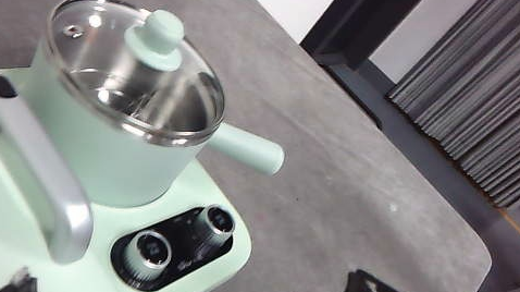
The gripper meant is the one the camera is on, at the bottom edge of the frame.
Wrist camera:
1. Could you work out how far sideways the hand has to go to line up with the lid at (125,59)?
A) left: 5.4 cm B) right: 5.4 cm
A) left: 5.4 cm
2. From the wrist camera's point of view, how high or low is the lid at (125,59) relative to the gripper's aim?
up: 1.6 cm
3. I need to point straight at the small mint-green knob at (155,40). How much left/right, how much up/down?
A) right: 3.0 cm, down: 3.1 cm B) left: 3.0 cm, down: 3.1 cm C) left: 3.0 cm, up: 3.1 cm D) right: 3.0 cm, up: 3.1 cm
C) left: 3.0 cm, up: 3.1 cm
4. What forward distance along the gripper's axis separates the fingertips from the small mint-green knob at (155,40)?
A) 59.7 cm B) 127.8 cm C) 27.9 cm D) 13.1 cm
C) 27.9 cm
5. Distance from the jaw tips to the lid at (125,59) along the approach axis?
A) 5.8 cm B) 28.9 cm C) 16.9 cm D) 9.9 cm
B) 28.9 cm
